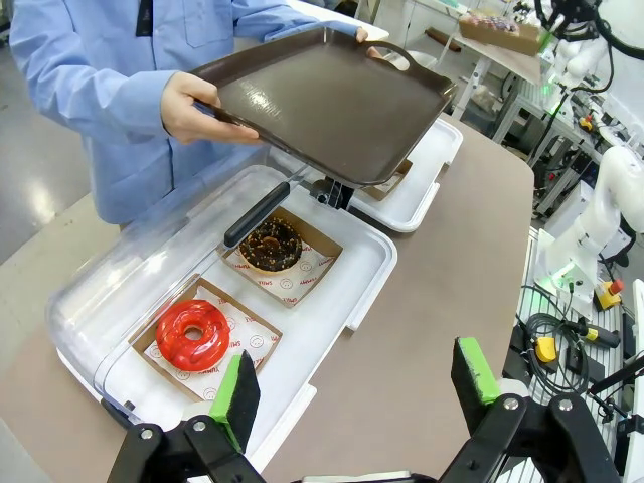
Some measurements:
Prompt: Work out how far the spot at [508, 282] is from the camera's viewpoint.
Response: The distance between the lens and the spot at [508, 282] is 24.7 inches.

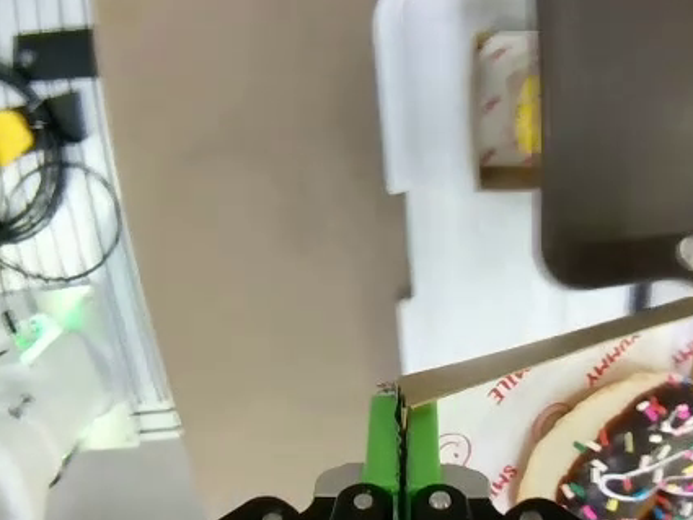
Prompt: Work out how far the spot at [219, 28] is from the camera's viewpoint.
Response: The distance between the lens and the spot at [219, 28] is 18.2 inches.

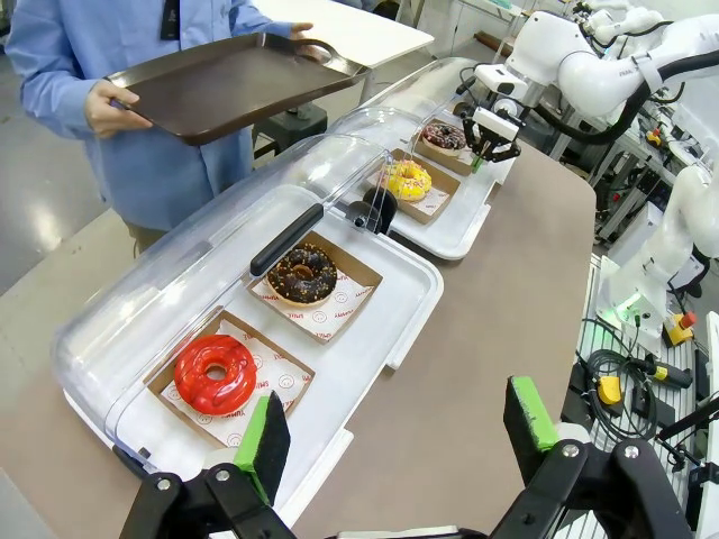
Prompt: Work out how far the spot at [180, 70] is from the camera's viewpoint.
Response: The distance between the lens and the spot at [180, 70] is 19.0 inches.

